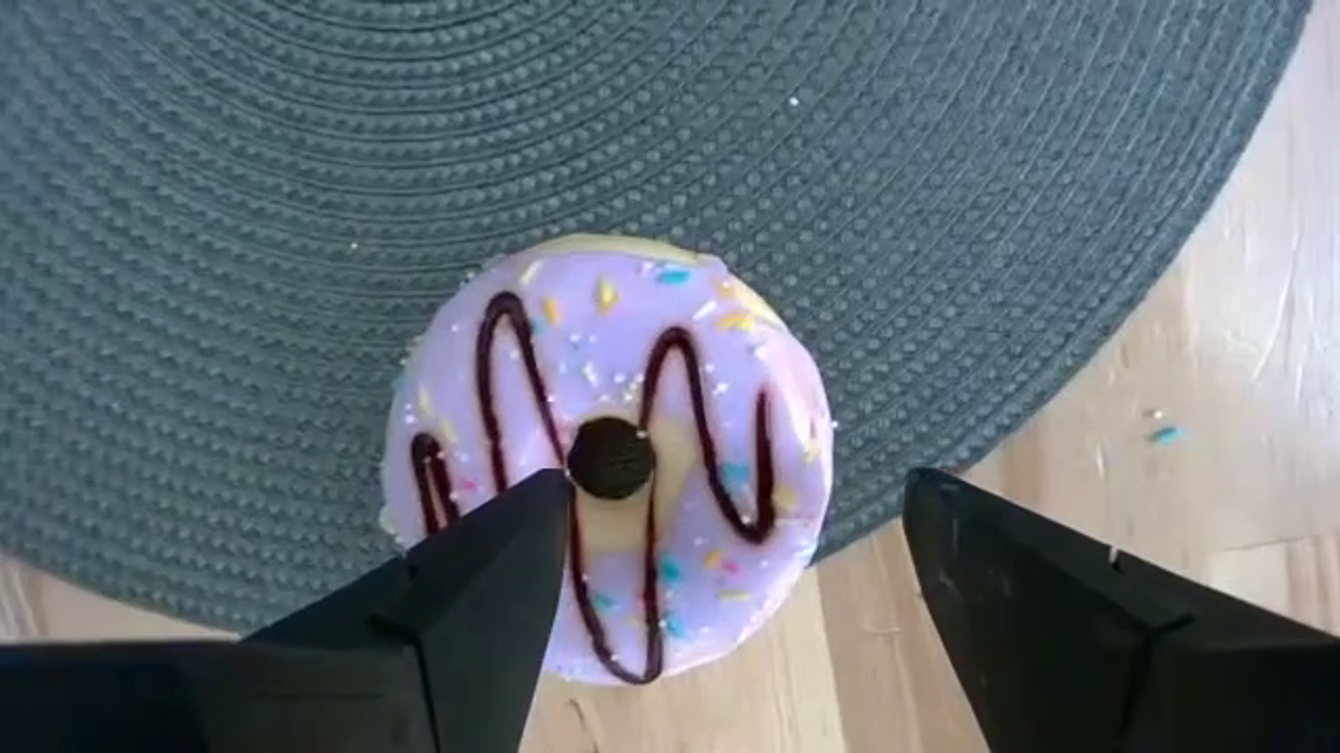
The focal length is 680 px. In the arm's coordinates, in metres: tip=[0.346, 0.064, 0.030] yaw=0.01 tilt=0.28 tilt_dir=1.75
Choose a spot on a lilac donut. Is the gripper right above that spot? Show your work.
Lilac donut: at (610, 454)
Spot straight below the gripper: (744, 477)
Offset right in the image ≈ -0.025 m
Offset up in the image ≈ 0.003 m
Image right, in the arm's axes = (cos(yaw), sin(yaw)) = (cos(0.01), sin(0.01)) = (1.000, 0.010)
Image up, in the arm's axes = (-sin(yaw), cos(yaw)) = (-0.010, 1.000)
Move = offset right × image right + offset up × image up = -0.025 × (1.000, 0.010) + 0.003 × (-0.010, 1.000) = (-0.025, 0.003) m
Target = tip + move = (0.346, 0.064) + (-0.025, 0.003) = (0.321, 0.067) m
Length of the move = √((-0.025)² + 0.003²) = 0.025 m
Lined up (within 0.02 m)? 0.025 ≥ 0.02, so no
